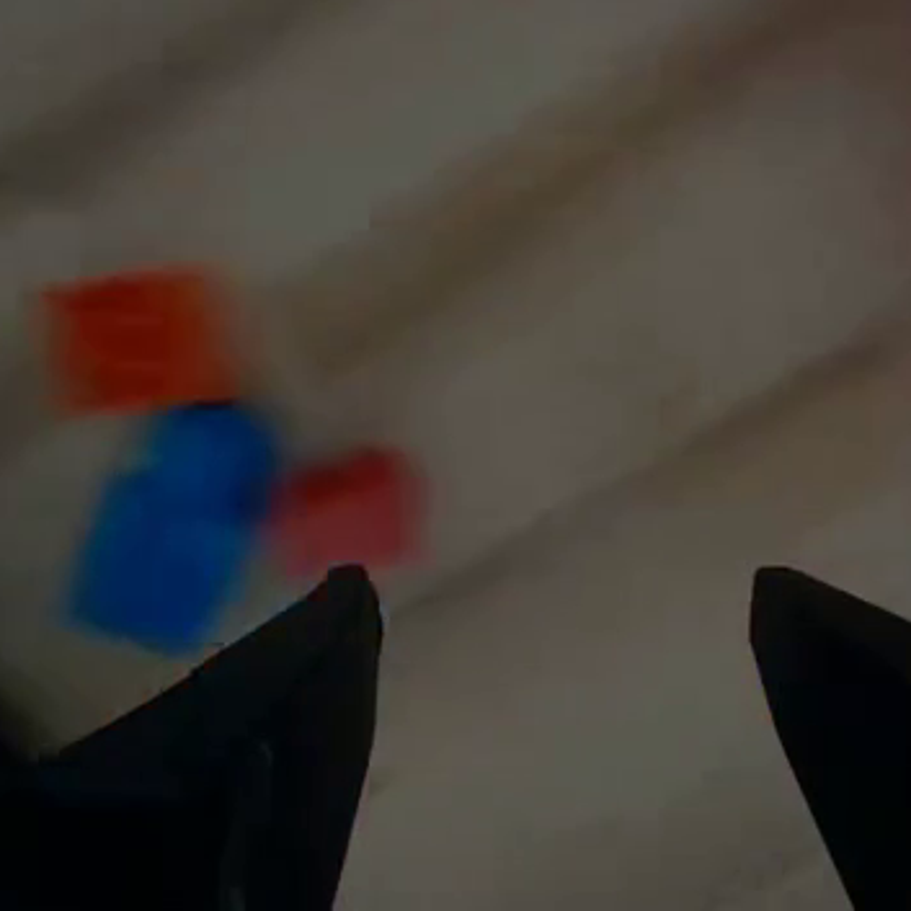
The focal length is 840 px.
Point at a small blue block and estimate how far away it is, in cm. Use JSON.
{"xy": [187, 501], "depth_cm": 19.5}
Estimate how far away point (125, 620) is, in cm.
19.8
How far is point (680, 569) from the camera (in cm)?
23.6
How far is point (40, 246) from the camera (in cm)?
21.0
